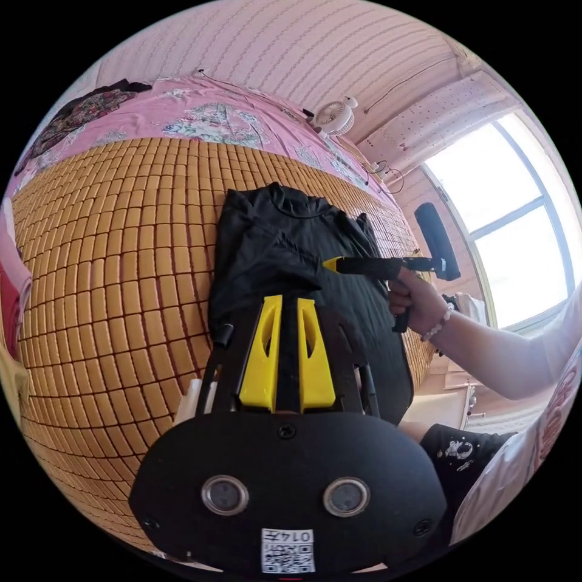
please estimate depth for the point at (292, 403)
about 8.4 inches
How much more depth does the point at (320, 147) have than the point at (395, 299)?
about 17.2 inches
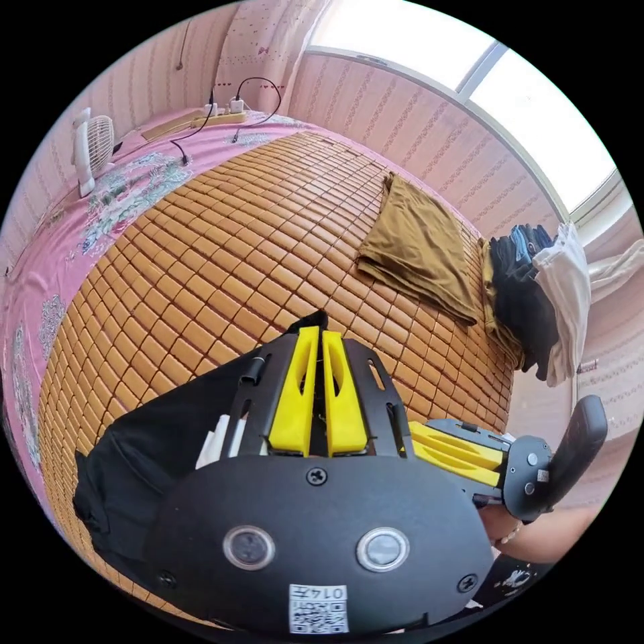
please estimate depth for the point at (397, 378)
about 11.6 inches
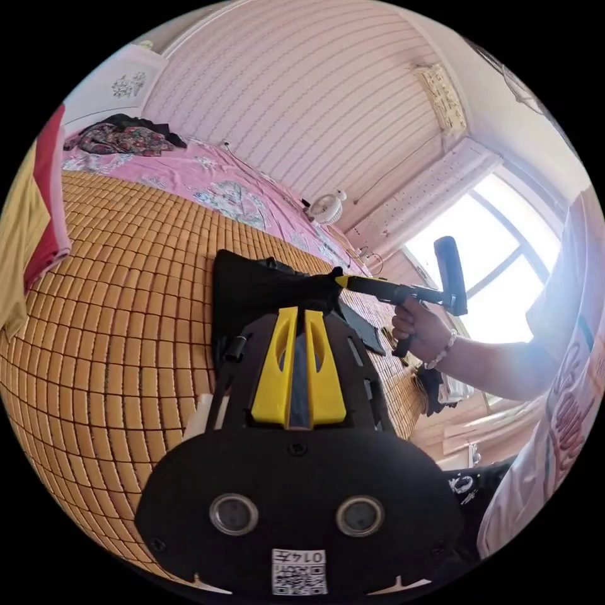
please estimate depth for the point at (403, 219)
about 69.3 inches
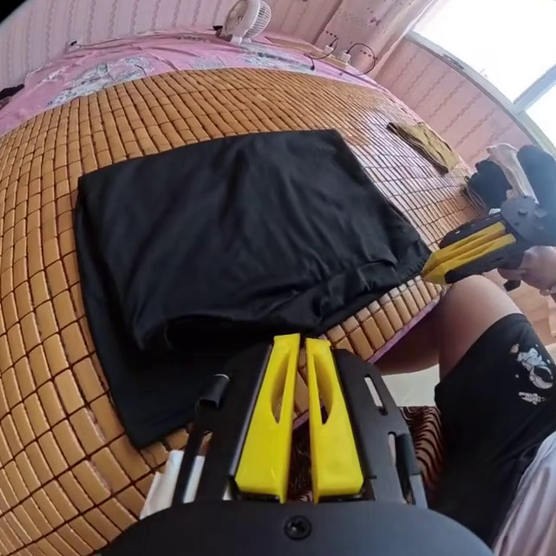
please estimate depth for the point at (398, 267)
about 14.0 inches
